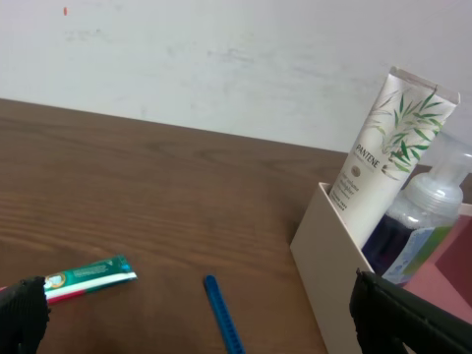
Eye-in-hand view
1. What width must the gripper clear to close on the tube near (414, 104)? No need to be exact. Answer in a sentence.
The physical width of the tube near (414, 104) comes out to 5 cm.
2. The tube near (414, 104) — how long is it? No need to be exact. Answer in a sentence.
Measured end to end, the tube near (414, 104) is approximately 12 cm.
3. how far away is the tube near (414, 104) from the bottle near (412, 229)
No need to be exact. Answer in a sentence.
From the bottle near (412, 229) to the tube near (414, 104) it is 11 cm.
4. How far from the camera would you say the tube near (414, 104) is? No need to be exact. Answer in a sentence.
Relative to the camera, the tube near (414, 104) sits at a depth of 24 cm.
